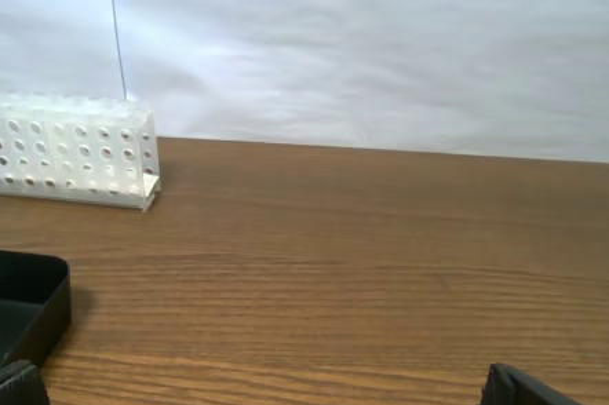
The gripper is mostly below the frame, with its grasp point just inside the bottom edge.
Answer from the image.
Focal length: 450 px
1. Determine the axial distance between the fingertips and the rack at (x=61, y=149). Give it in cm. A rough figure will do. Reply in plain English.
Close to 33 cm.
2. Side offset from my fingertips to the rack at (x=61, y=149)? Give it in cm. A rough figure will do. Reply in plain English.
22 cm to the left, more or less.
